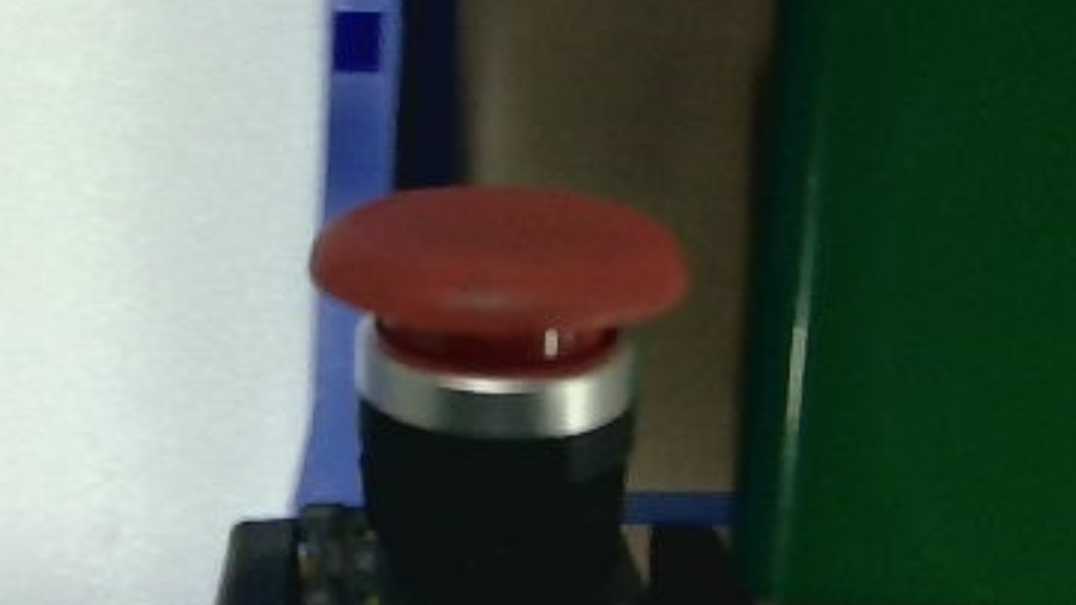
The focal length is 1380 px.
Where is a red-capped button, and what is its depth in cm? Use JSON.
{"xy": [508, 272], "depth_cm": 12.8}
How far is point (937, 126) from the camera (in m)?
0.30
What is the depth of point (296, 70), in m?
0.34
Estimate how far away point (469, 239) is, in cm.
13.6
